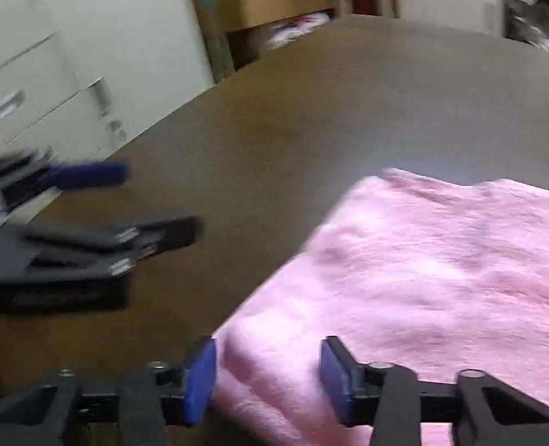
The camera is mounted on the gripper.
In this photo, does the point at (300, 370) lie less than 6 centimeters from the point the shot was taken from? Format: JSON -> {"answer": false}
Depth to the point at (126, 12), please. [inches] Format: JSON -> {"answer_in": 38.4}
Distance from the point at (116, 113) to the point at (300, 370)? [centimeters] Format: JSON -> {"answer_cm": 109.1}
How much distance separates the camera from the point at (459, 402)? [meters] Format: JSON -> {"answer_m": 0.079}
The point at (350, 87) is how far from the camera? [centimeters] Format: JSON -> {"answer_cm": 40.2}
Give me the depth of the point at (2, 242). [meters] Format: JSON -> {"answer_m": 0.147}
